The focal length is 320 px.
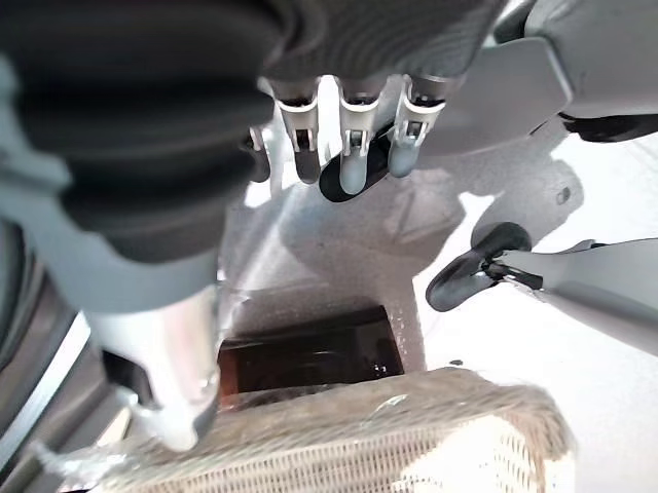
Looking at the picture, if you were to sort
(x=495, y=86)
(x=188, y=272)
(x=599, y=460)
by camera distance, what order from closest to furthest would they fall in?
(x=188, y=272), (x=495, y=86), (x=599, y=460)

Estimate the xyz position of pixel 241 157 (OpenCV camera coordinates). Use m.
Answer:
(-0.014, -0.021, 0.064)

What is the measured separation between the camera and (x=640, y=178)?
53.2 centimetres

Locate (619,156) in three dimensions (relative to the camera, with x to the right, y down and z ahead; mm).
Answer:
(497, -171, 520)

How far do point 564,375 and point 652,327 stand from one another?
1.465 ft

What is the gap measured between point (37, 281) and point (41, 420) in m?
0.13

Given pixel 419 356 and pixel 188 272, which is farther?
pixel 419 356

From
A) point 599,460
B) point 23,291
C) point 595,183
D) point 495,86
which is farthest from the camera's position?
point 599,460

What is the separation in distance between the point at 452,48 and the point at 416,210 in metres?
0.49

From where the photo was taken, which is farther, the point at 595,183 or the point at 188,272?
the point at 595,183

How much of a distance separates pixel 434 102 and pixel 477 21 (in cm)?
6.3

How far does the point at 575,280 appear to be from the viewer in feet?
1.13

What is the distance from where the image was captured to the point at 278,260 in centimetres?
55.7

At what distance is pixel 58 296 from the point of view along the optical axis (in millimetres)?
239

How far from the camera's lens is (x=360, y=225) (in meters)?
0.54

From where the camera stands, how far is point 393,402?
19.9 cm

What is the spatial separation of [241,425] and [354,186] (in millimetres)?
172

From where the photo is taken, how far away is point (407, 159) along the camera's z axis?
0.17 metres

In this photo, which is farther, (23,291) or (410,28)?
(23,291)

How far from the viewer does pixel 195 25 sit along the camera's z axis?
4.5cm

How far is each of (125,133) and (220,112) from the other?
0.01 m

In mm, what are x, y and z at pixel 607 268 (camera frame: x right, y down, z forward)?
(297, 7, 325)

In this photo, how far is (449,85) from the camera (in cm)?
10.3
